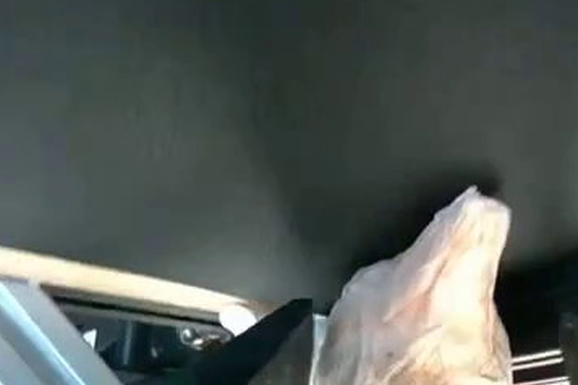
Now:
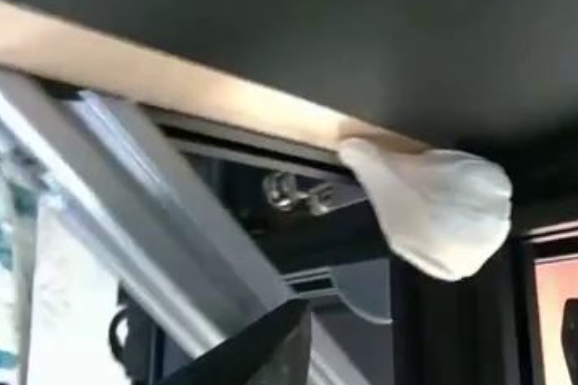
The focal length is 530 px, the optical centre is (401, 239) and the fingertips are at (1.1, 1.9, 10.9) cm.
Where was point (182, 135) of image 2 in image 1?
[79, 304]
